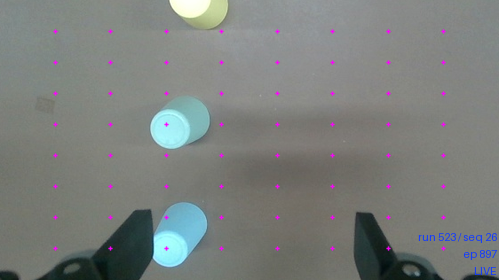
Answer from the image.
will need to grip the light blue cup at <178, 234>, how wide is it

6.6 centimeters

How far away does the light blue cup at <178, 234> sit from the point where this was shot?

49.4 centimeters

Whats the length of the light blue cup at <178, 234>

10.2 centimeters

